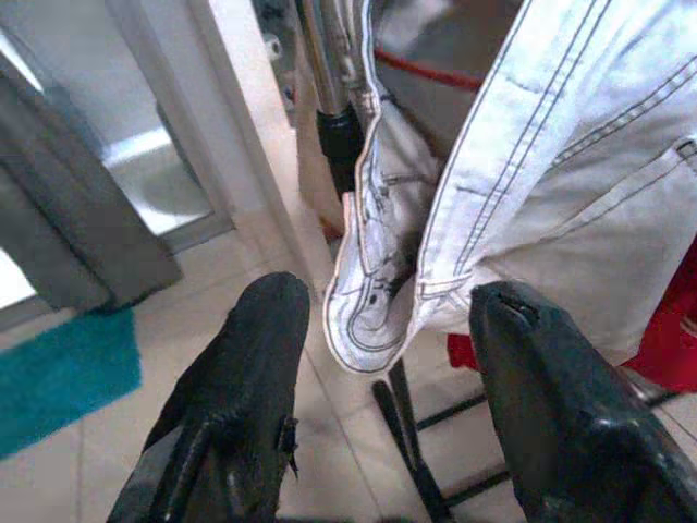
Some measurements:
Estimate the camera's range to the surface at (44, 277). Estimated at 986 mm.
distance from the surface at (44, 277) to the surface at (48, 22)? approx 542 mm
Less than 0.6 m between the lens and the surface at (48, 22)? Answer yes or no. No.
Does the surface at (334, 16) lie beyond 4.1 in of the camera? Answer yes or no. Yes.
